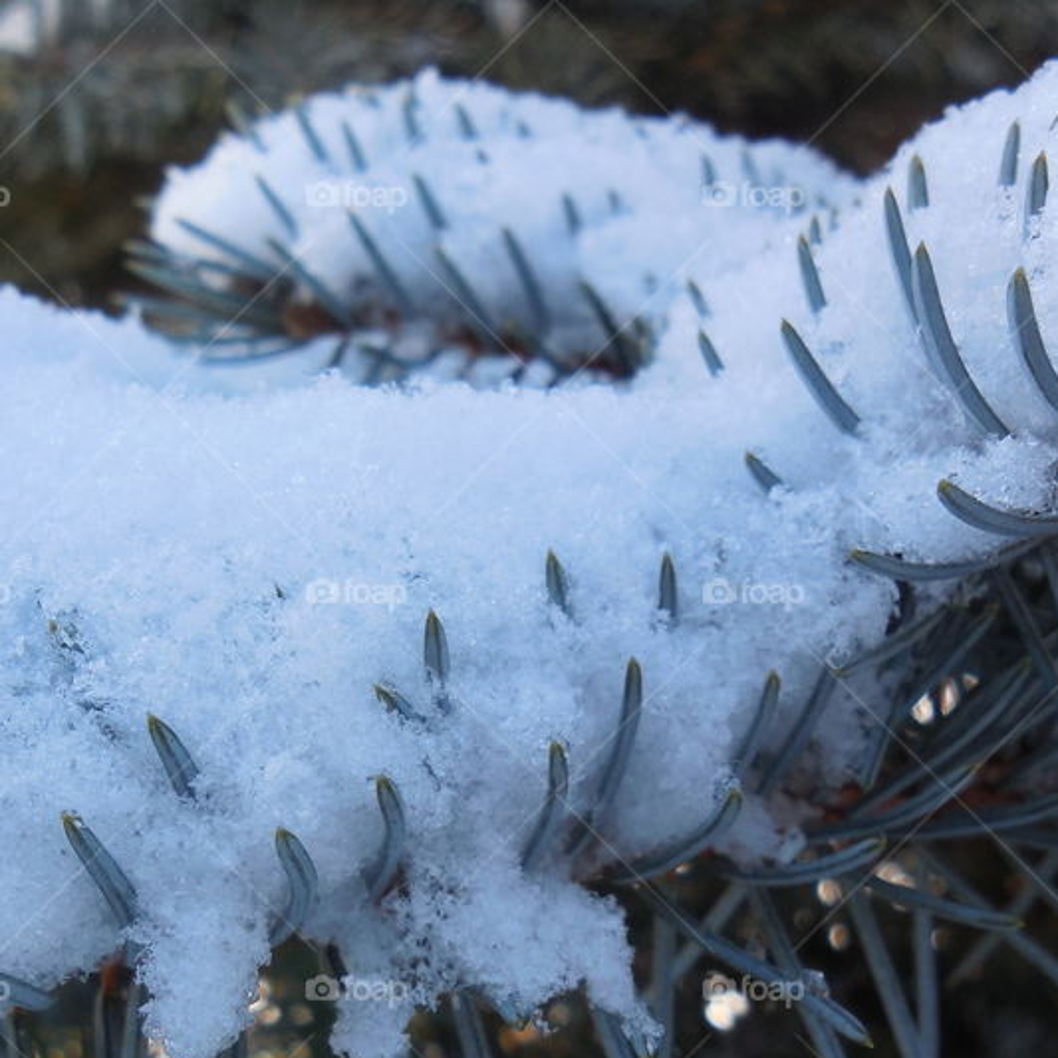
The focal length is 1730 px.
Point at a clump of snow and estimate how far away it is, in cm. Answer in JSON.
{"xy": [485, 207], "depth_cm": 17.1}
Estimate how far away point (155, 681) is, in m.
0.118
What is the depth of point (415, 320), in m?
0.177
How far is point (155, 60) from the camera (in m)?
0.238
